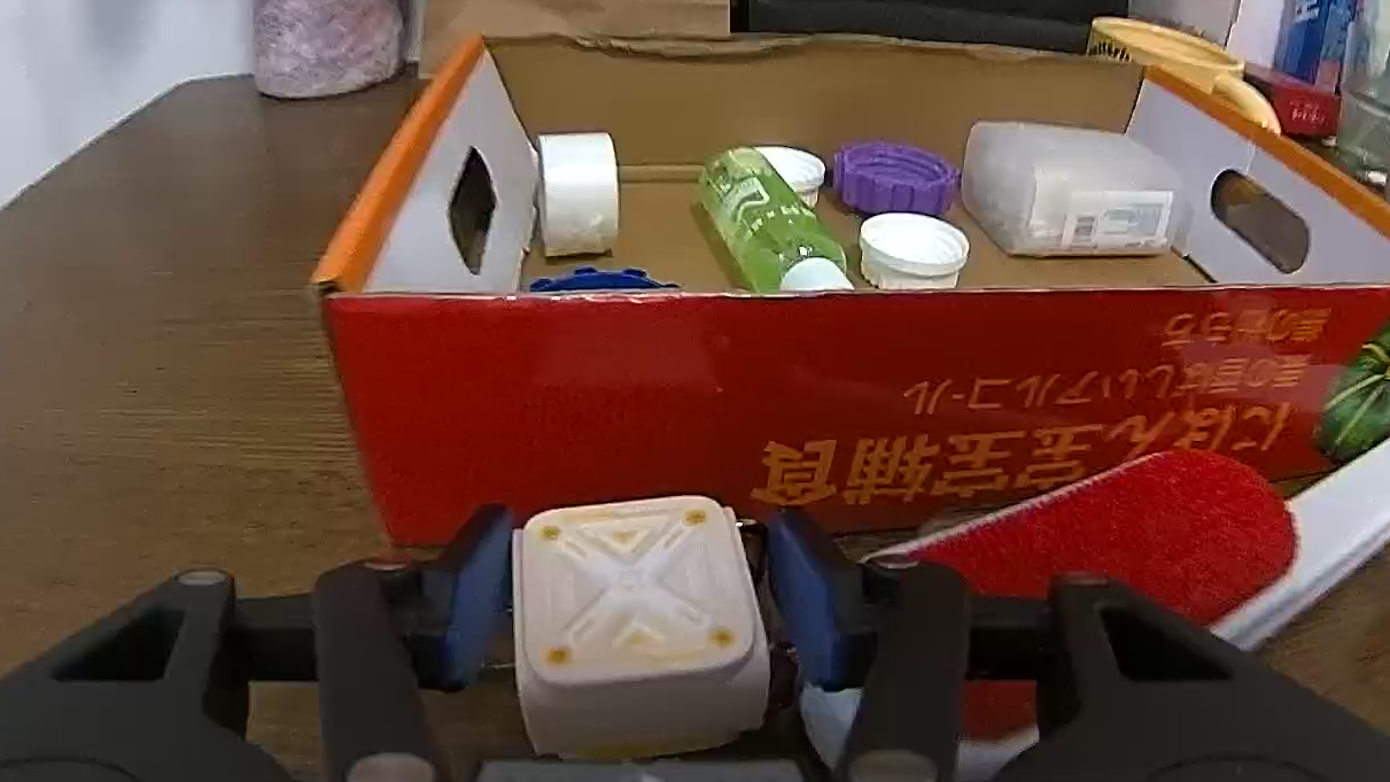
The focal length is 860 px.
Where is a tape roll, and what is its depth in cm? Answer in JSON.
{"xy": [579, 193], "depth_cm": 29.5}
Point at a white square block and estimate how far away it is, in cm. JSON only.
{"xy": [639, 612], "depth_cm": 12.3}
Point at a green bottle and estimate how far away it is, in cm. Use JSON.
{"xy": [766, 222], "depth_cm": 28.4}
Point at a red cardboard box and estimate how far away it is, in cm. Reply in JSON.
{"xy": [880, 400], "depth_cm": 17.2}
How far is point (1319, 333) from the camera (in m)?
0.173
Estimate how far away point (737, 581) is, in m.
0.128
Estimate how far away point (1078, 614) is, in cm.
8.4
